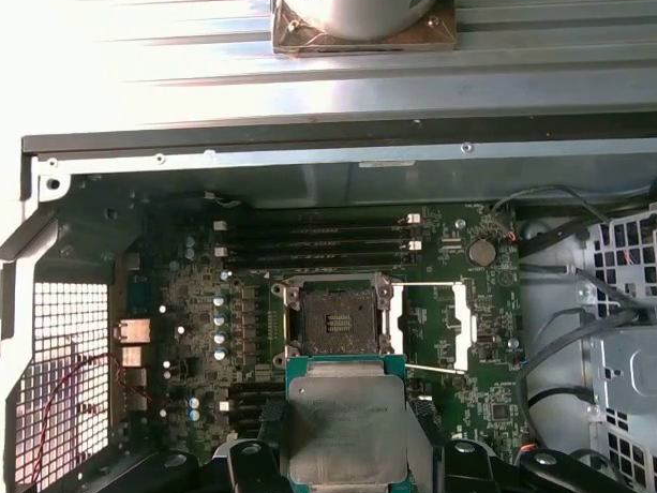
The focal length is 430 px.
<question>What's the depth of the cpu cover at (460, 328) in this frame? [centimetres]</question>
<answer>33 centimetres</answer>
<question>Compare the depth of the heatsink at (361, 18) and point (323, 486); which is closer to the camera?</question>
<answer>Point (323, 486)</answer>
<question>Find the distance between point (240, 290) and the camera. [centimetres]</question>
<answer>33 centimetres</answer>
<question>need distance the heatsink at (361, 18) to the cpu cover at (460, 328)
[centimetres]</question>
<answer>26 centimetres</answer>
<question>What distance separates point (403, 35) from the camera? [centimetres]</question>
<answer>37 centimetres</answer>
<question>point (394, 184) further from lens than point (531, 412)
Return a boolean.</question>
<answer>False</answer>
